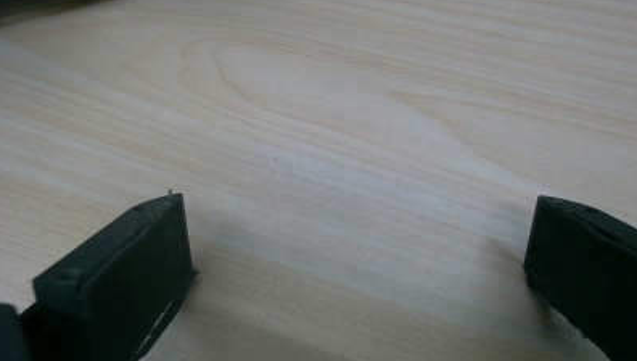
Pixel <227, 102> is farther from the camera than pixel <127, 315> by 64 millimetres.
Pixel <274, 157> is farther from the camera than pixel <246, 348> by 26 millimetres.
Pixel <103, 71> is farther from the camera than pixel <486, 319> by 44 millimetres.
Measured from the camera, pixel <550, 28> is 139 millimetres away.
